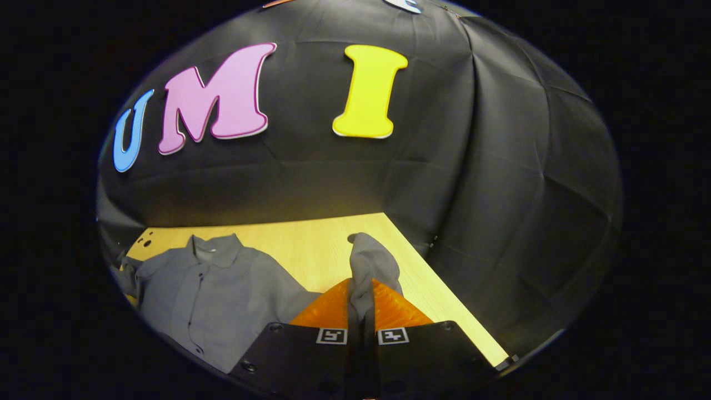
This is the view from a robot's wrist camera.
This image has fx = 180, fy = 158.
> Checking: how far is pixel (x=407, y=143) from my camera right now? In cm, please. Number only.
47.9
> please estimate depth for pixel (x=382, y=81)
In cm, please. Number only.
34.0
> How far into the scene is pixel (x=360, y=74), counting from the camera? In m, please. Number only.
0.318
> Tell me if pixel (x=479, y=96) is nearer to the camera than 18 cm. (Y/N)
N
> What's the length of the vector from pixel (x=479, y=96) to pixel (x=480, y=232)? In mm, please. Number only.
511
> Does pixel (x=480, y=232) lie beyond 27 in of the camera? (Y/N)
N
